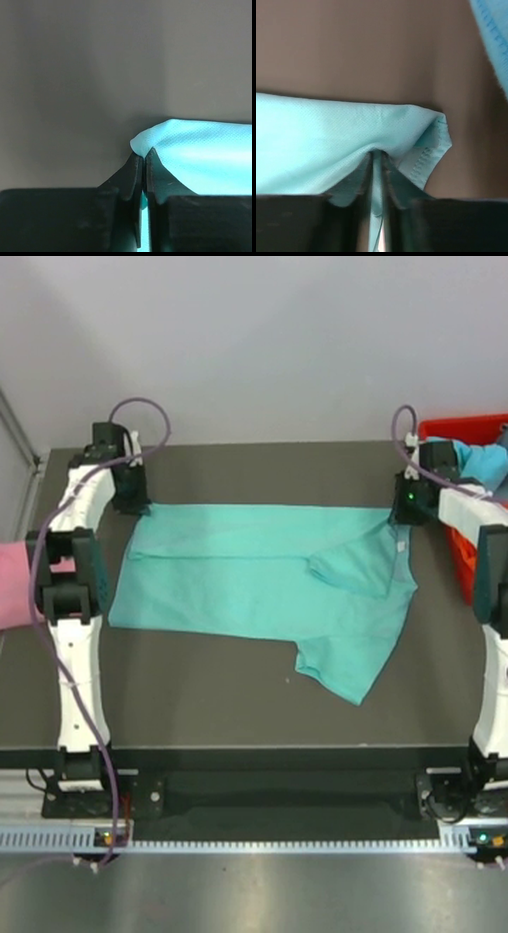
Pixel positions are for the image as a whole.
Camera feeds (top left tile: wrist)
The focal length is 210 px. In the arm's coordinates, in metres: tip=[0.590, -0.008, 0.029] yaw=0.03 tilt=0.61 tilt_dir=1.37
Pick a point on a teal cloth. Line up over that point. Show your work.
Teal cloth: pixel (224, 152)
Spot straight below the gripper: (144, 151)
Offset right in the picture ≈ 0.057 m
Offset up in the picture ≈ 0.001 m
Picture right, in the arm's axes = (cos(yaw), sin(yaw)) = (cos(0.03), sin(0.03)) = (1.000, 0.030)
Picture up, in the arm's axes = (-sin(yaw), cos(yaw)) = (-0.030, 1.000)
Move = offset right × picture right + offset up × picture up = 0.057 × (1.000, 0.030) + 0.001 × (-0.030, 1.000) = (0.057, 0.003) m
Target = tip + move = (0.590, -0.008) + (0.057, 0.003) = (0.647, -0.005) m
Distance to move = √(0.057² + 0.003²) = 0.057 m
Already lined up (within 0.02 m)? 0.057 ≥ 0.02, so no
